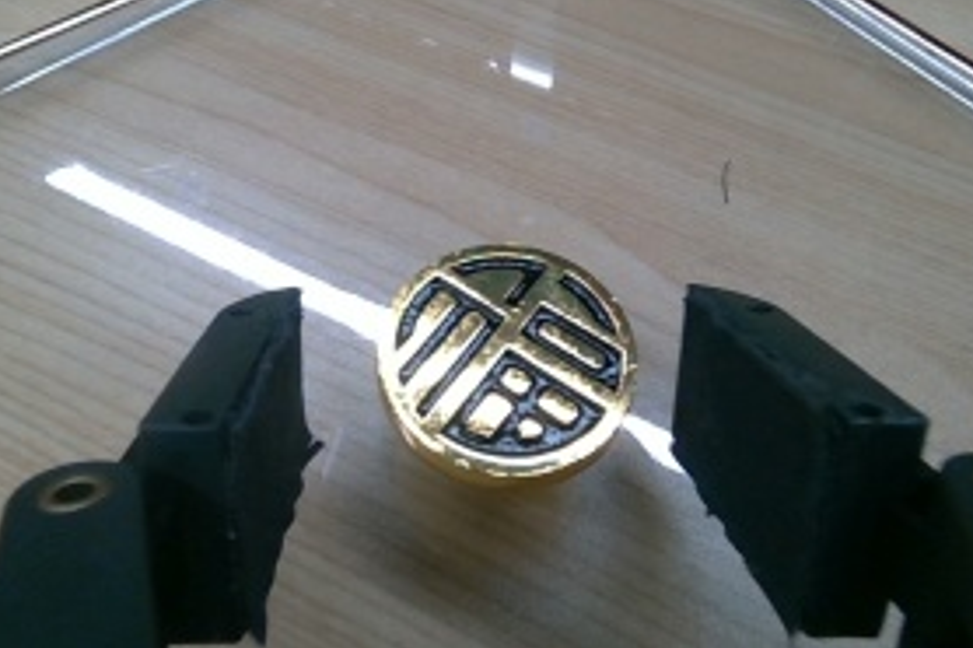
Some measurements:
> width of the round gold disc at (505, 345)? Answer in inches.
1.3in.
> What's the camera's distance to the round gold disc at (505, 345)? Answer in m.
0.097m.
